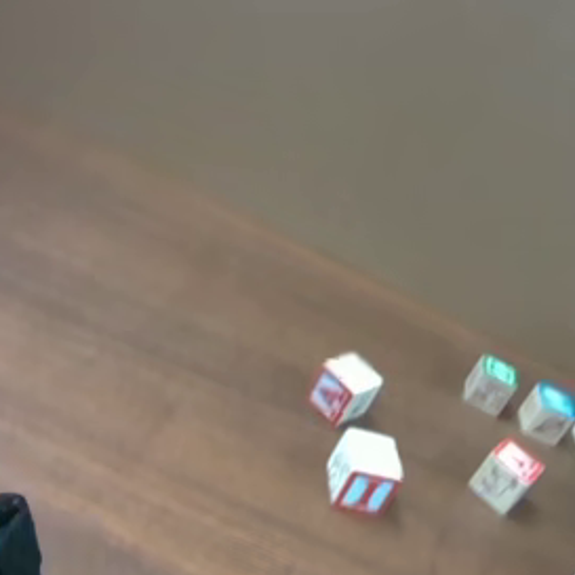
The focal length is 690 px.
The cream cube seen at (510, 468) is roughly 3.1 cm across.
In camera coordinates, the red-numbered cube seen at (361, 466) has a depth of 35.9 cm.
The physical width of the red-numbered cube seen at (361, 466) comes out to 4.0 cm.
